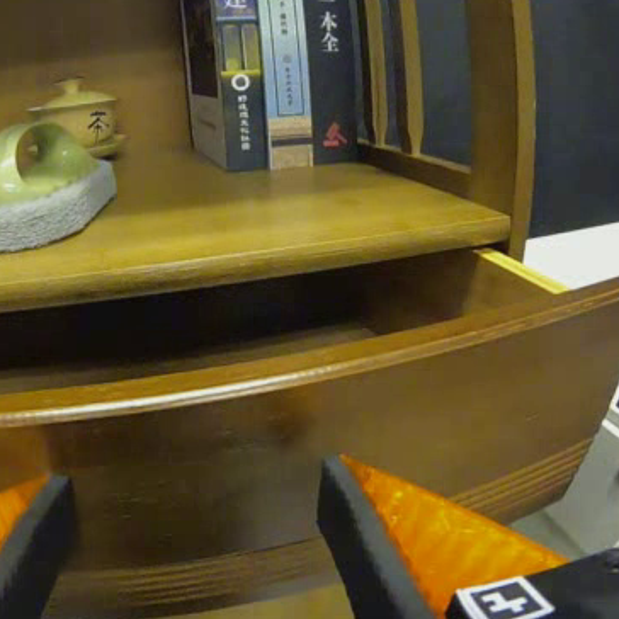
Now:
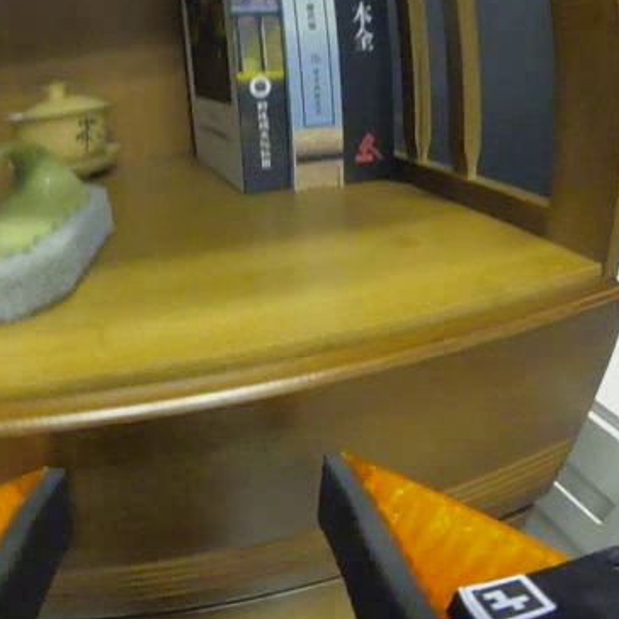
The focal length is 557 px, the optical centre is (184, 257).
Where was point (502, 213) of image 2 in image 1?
[438, 183]
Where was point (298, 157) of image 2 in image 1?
[273, 141]
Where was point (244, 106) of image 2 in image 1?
[227, 98]
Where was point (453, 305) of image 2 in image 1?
[371, 237]
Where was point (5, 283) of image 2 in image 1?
[31, 216]
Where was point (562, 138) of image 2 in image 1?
[475, 114]
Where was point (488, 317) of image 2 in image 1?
[400, 246]
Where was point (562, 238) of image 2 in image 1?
[478, 198]
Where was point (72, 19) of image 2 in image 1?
[86, 25]
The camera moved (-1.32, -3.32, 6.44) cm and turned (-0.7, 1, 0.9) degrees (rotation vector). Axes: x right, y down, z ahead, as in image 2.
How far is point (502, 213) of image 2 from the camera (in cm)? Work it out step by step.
In image 1: (438, 183)
Lens distortion: too large to triangulate
Depth ≈ 24.6 cm
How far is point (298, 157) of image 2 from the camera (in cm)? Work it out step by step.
In image 1: (273, 141)
Lens distortion: too large to triangulate
Depth ≈ 33.5 cm
